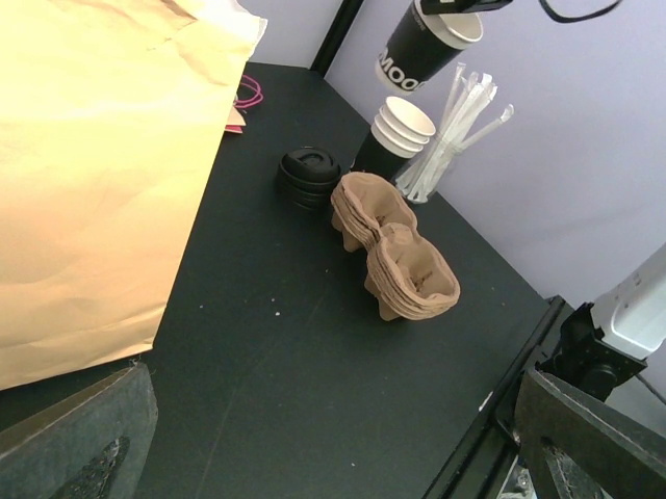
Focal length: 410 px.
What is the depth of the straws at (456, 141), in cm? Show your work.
True span ≈ 23.1 cm
Opposite edges: (422, 203), (492, 78)
Apparent span = sqrt((492 - 422)^2 + (203 - 78)^2) = 143 px
Distance = focal length * true span / apparent span = 410 * 23.1 / 143 = 66.2 cm
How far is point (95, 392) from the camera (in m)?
0.078
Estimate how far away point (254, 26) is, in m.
0.184
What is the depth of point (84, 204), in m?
0.201
